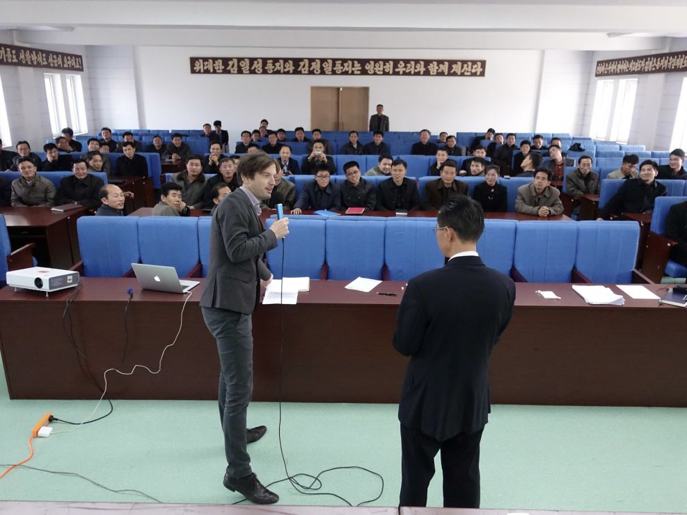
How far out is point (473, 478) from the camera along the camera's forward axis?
173cm

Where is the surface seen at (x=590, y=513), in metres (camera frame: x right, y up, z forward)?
(0.56, -0.58, 1.16)

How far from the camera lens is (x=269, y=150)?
9089 millimetres

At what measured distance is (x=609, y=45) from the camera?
10706 mm

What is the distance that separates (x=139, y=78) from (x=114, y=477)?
13226 millimetres

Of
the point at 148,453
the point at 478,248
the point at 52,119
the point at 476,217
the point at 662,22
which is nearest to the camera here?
the point at 476,217

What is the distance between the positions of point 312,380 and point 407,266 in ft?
3.81

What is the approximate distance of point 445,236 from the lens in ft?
5.07

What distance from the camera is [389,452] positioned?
2.60 meters

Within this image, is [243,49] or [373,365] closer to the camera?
[373,365]

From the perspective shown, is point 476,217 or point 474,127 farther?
point 474,127

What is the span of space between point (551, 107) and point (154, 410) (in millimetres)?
13673

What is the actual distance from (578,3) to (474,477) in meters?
6.96

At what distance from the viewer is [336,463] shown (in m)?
2.51

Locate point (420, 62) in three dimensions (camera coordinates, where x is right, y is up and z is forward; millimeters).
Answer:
(1987, 5029, 13158)

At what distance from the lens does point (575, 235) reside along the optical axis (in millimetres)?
3622

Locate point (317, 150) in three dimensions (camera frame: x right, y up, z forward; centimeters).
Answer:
(-38, 155, 741)

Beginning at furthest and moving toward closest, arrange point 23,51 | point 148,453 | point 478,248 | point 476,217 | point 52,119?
1. point 52,119
2. point 23,51
3. point 478,248
4. point 148,453
5. point 476,217

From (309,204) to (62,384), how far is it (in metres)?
3.14

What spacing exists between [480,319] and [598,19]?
23.8ft

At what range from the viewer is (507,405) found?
3008mm

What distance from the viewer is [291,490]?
233 cm

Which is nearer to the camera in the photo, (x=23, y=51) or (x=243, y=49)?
(x=23, y=51)
